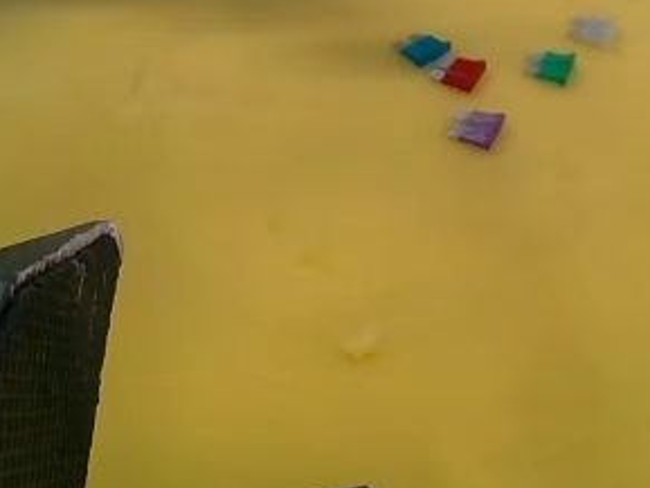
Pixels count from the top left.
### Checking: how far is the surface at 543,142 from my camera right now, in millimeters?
Approximately 332 mm.

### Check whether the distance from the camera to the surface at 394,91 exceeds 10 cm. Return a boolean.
True

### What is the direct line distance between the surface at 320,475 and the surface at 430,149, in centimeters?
Approximately 14 cm.

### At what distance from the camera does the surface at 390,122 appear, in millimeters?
Approximately 339 mm.

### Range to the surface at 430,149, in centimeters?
Approximately 33 cm.

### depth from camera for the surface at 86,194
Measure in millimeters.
Approximately 314 mm.

